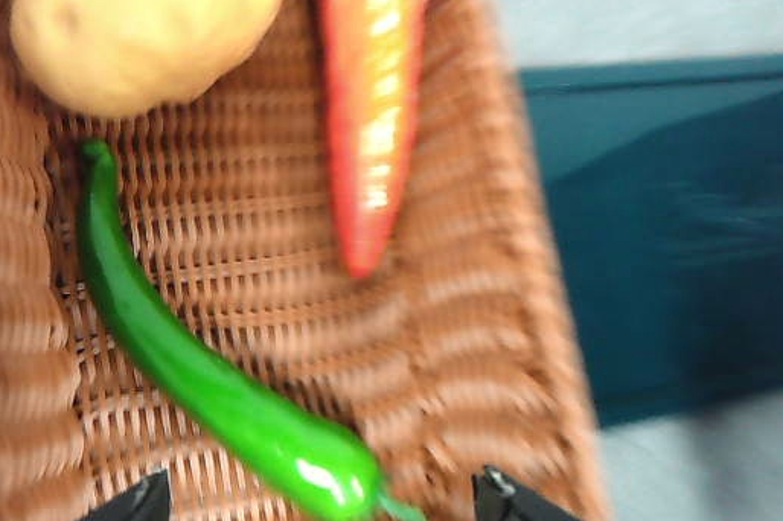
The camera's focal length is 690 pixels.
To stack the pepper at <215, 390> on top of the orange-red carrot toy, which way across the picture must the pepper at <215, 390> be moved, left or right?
Right

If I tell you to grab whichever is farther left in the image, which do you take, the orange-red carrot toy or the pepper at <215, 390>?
The pepper

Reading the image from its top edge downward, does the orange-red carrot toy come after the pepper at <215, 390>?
No

